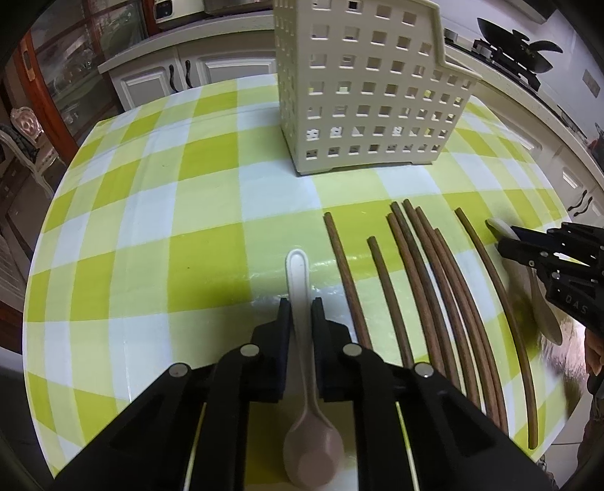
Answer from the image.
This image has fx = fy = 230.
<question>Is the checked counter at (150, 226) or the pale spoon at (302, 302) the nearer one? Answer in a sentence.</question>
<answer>That's the pale spoon.</answer>
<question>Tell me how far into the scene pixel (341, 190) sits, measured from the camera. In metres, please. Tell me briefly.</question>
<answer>Estimated at 0.176 m.</answer>
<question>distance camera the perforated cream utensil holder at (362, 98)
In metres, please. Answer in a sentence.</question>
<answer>It's 0.125 m away.</answer>
